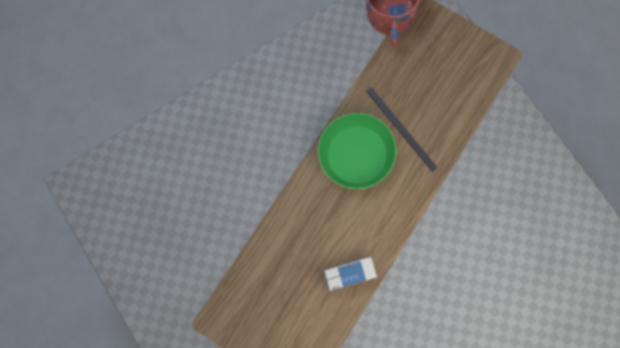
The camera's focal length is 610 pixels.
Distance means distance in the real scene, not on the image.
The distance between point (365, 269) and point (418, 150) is 22.0 centimeters.
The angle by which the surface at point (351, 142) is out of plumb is 90 deg.
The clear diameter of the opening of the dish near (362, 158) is 12.5 centimeters.
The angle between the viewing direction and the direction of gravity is 12 deg.
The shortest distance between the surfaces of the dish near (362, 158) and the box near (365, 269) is 11.1 centimeters.
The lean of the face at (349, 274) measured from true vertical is 90 deg.
